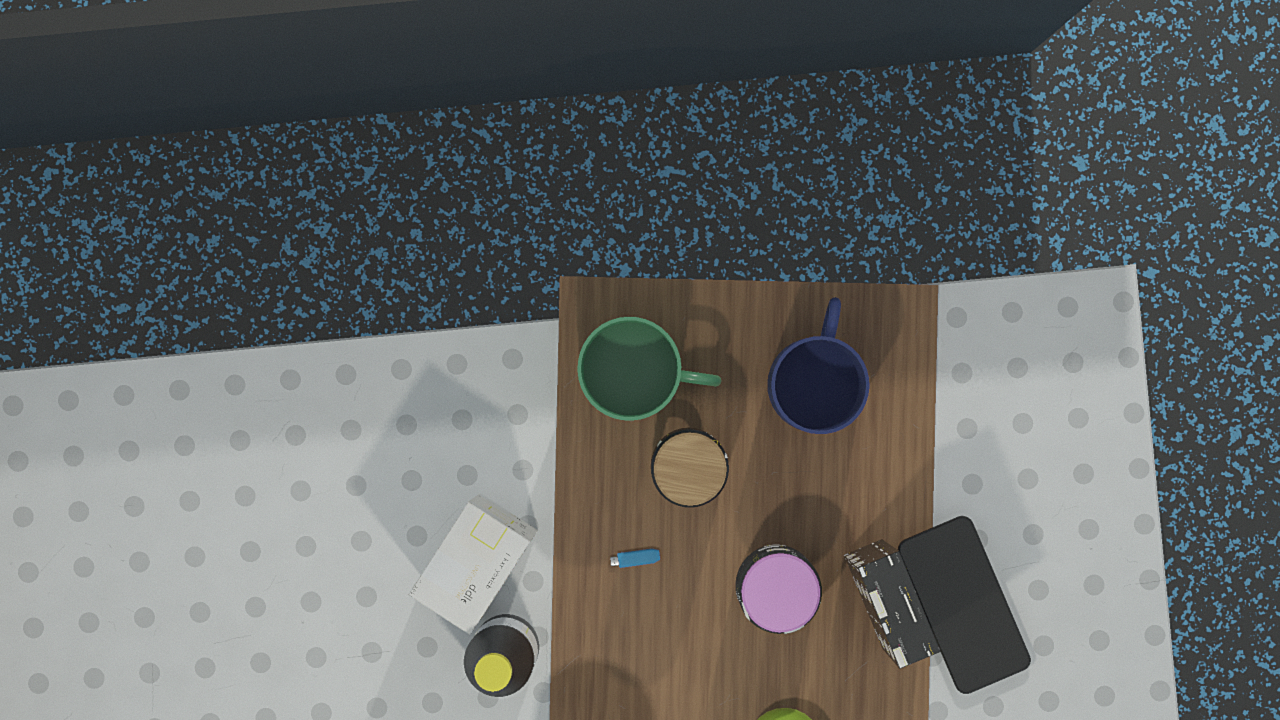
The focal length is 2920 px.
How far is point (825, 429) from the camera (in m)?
2.581
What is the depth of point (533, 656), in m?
2.510
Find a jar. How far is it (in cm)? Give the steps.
Location: (689, 467)
Edges: (690, 428), (690, 507)
Apparent span = 507 - 428 = 79 px
Real span ≈ 6.8 cm
Depth = focal length * real span / apparent span = 2920 * 6.8 / 79 = 251.3 cm
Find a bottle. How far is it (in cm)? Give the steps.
Location: (501, 655)
Edges: (471, 640), (532, 670)
Apparent span = sqrt((532 - 471)^2 + (670 - 640)^2) = 68 px
Real span ≈ 5.8 cm
Depth = focal length * real span / apparent span = 2920 * 5.8 / 68 = 249.1 cm
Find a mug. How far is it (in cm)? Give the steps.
Location: (632, 369)
Edges: (607, 415), (671, 339)
Apparent span = sqrt((671 - 607)^2 + (415 - 339)^2) = 99 px
Real span ≈ 8.9 cm
Depth = focal length * real span / apparent span = 2920 * 8.9 / 99 = 262.5 cm
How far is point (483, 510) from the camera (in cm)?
247.2
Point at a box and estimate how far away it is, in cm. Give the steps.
Location: (473, 562)
Edges: (442, 543), (504, 582)
Apparent span = sqrt((504 - 442)^2 + (582 - 543)^2) = 73 px
Real span ≈ 6.2 cm
Depth = focal length * real span / apparent span = 2920 * 6.2 / 73 = 248.0 cm
